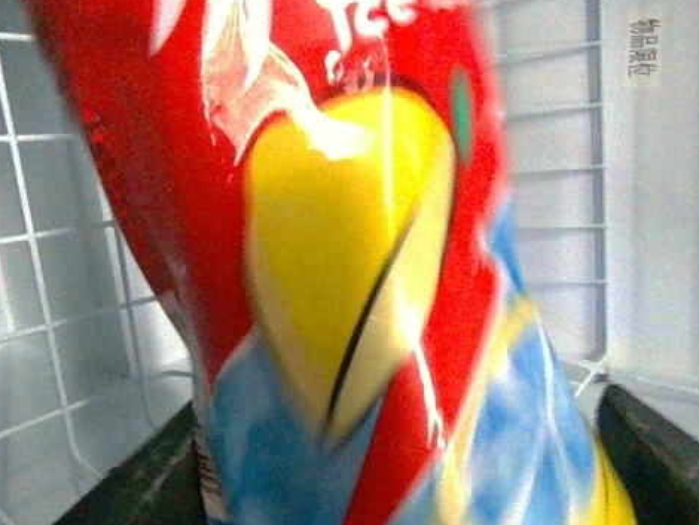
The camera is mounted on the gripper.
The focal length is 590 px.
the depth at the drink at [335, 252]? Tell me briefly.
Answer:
That's 6.4 cm.
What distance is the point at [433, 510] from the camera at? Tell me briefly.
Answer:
That's 6.3 cm.
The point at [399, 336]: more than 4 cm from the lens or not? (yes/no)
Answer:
yes
